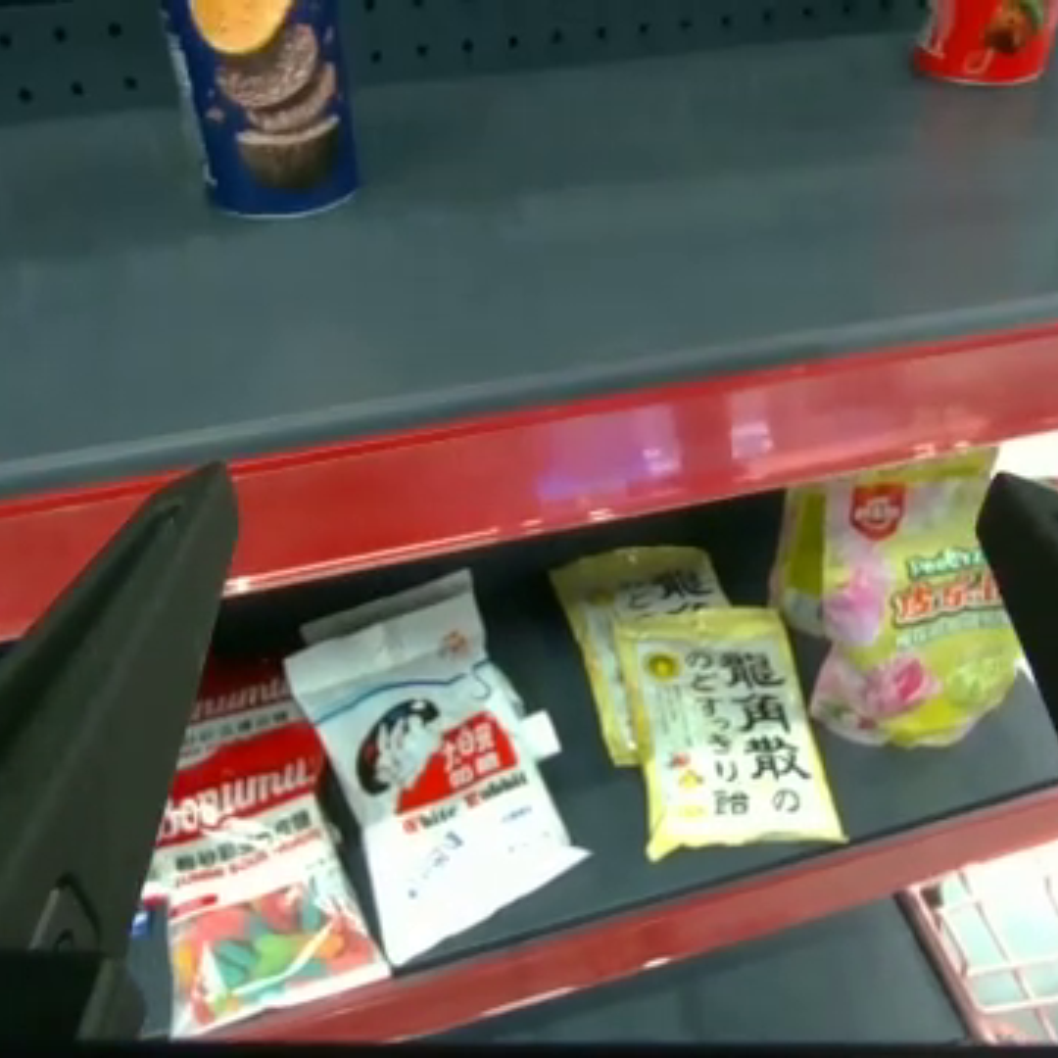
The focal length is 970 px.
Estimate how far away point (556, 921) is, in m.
0.602
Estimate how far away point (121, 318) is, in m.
0.338
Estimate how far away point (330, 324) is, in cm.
33.1
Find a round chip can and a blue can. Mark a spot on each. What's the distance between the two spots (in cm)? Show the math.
Round chip can: pixel (985, 45), depth ≈ 48.6 cm
Blue can: pixel (254, 45), depth ≈ 34.4 cm
Offset across the image ≈ 33.7 cm
Depth offset = 48.6 − 34.4 = 14.2 cm
Distance = √(offset across the image² + depth offset²) = √(33.7² + 14.2²) = 36.6 cm
